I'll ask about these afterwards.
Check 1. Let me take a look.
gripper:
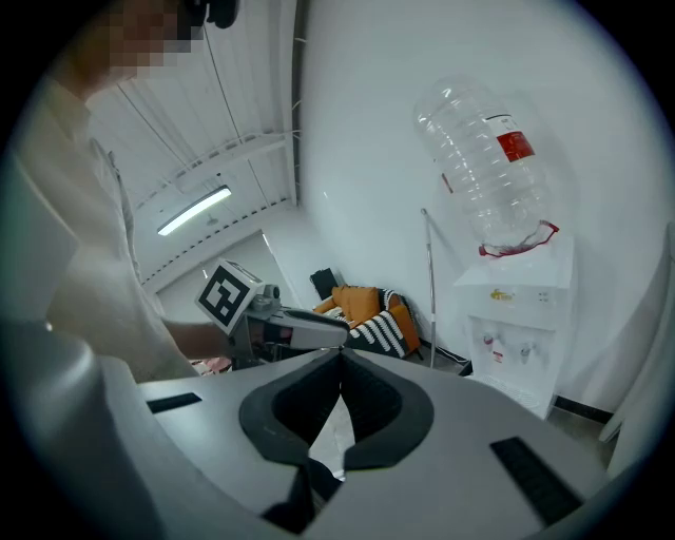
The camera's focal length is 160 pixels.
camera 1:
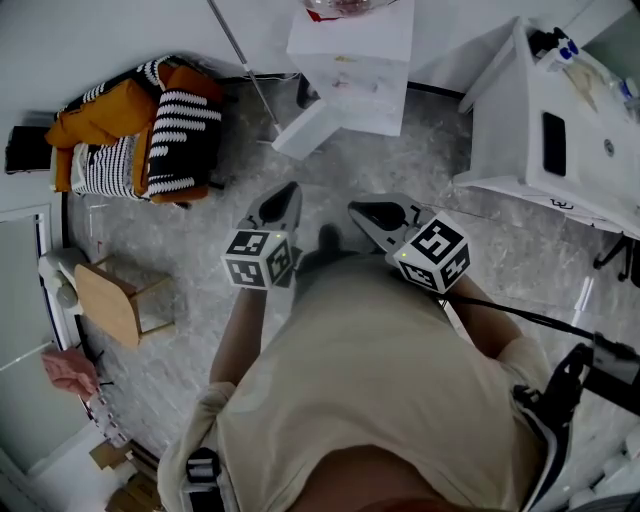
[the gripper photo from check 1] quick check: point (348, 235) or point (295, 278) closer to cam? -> point (348, 235)
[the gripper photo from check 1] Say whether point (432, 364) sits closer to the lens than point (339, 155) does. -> Yes.
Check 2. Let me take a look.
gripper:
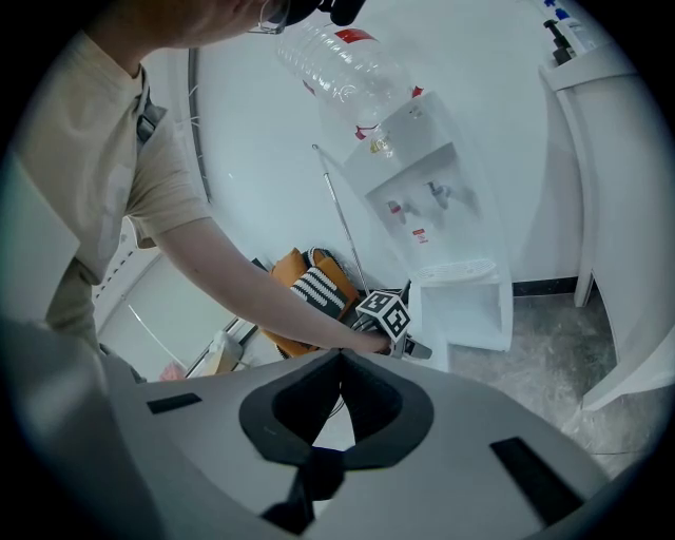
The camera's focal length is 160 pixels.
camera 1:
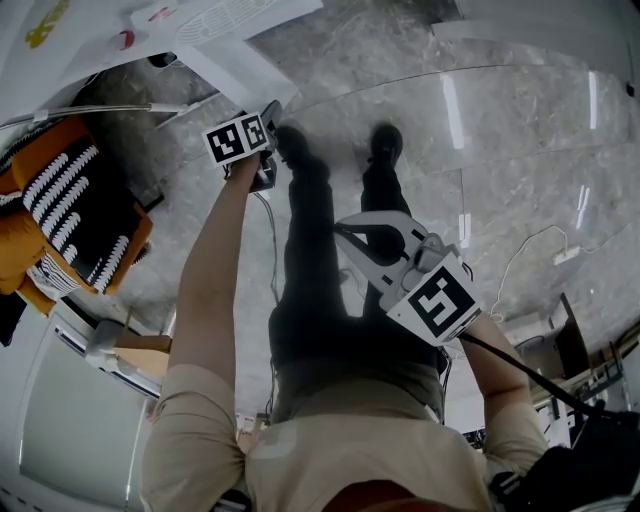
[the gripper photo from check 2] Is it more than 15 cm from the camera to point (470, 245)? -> Yes.
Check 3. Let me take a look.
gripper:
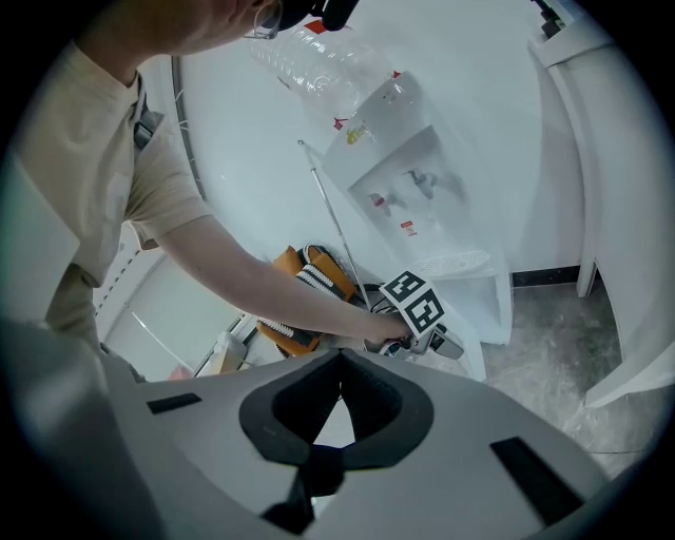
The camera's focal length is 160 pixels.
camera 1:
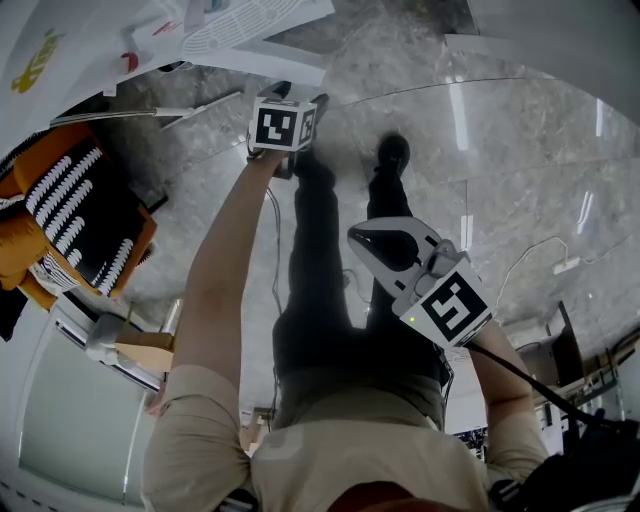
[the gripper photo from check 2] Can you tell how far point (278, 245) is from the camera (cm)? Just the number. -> 190.7
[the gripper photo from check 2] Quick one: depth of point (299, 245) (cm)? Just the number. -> 155.8
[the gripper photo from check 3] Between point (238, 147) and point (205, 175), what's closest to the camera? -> point (238, 147)
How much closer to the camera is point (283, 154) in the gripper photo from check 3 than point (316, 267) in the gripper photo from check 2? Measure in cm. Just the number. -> 35.0
